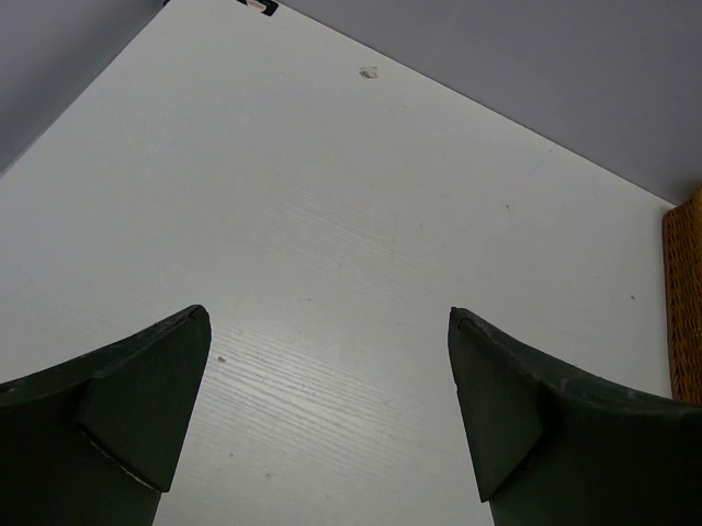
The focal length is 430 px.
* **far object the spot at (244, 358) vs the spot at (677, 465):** The spot at (244, 358).
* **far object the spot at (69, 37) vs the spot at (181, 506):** The spot at (69, 37).
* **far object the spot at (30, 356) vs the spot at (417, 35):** The spot at (417, 35).
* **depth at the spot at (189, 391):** 5.1 inches.
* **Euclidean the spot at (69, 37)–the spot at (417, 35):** 16.6 inches.
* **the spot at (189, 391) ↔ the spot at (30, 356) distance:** 11.5 inches.
